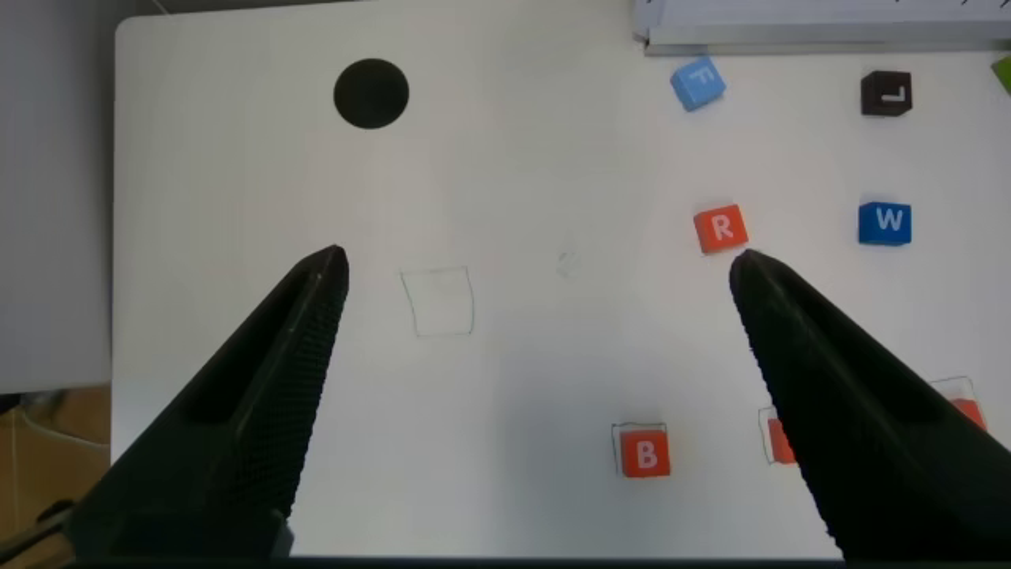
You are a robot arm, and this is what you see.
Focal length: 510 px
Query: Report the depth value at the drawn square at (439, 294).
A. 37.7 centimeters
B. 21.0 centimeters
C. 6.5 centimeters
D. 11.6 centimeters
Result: A
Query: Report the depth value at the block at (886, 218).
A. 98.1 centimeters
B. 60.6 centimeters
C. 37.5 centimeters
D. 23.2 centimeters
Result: C
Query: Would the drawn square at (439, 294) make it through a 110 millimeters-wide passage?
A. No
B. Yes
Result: B
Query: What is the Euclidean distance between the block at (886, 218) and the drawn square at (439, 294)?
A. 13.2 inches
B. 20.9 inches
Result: A
